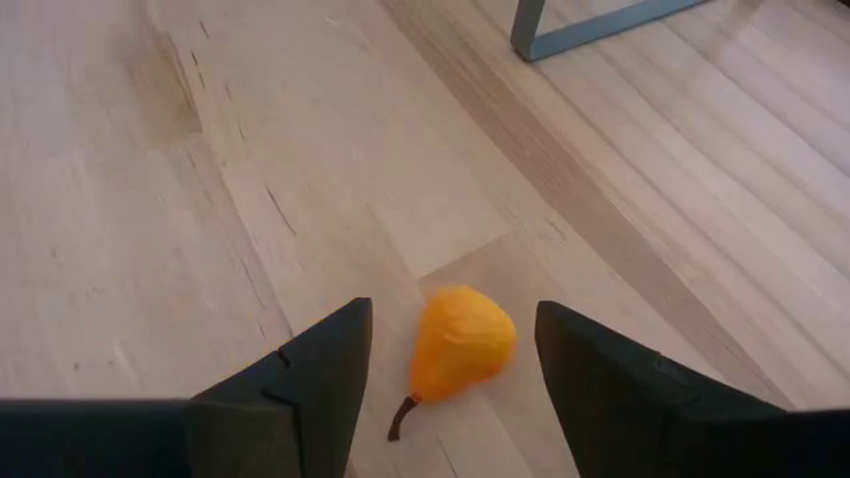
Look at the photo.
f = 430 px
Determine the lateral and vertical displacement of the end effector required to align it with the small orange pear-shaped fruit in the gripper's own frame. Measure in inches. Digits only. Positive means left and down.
[-0.1, +0.4]
